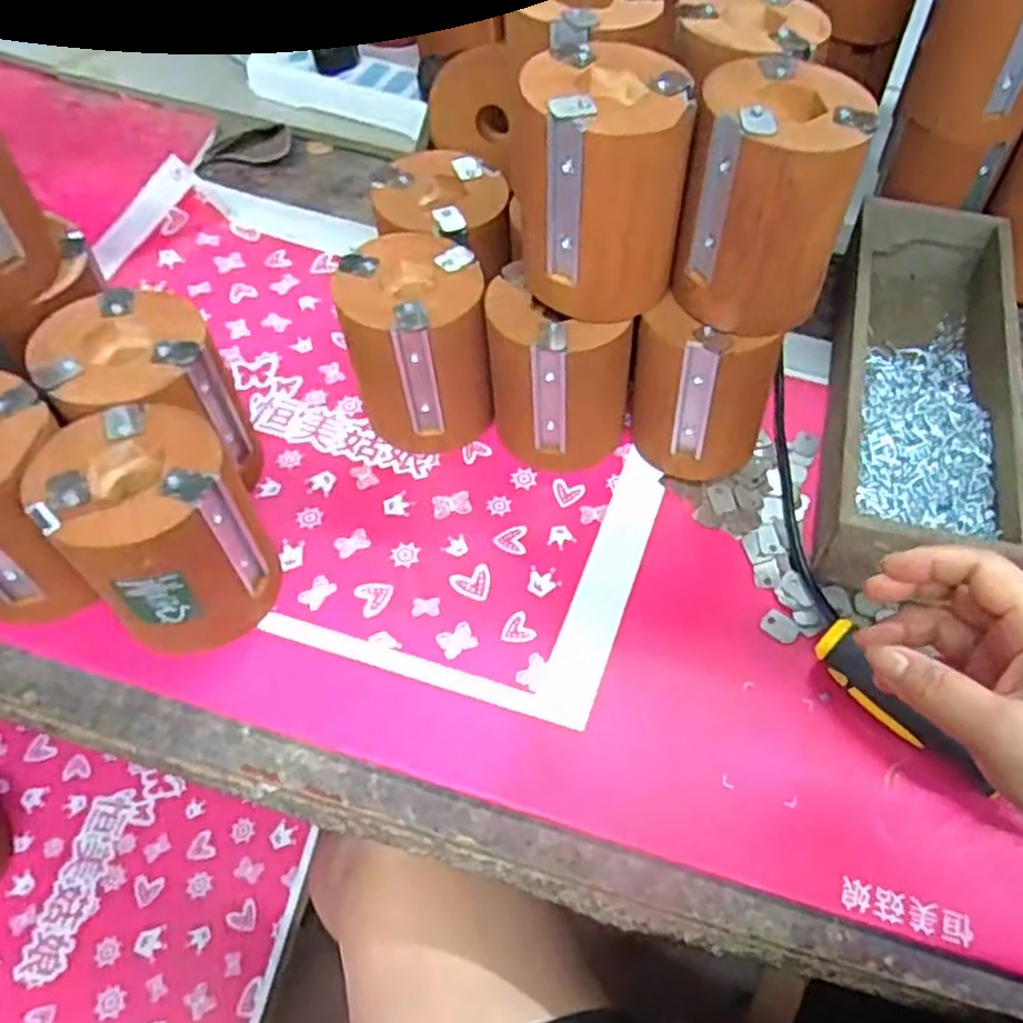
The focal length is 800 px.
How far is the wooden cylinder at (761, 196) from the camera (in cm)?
39.2
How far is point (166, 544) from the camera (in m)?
0.35
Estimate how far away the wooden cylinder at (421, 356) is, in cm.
46.0
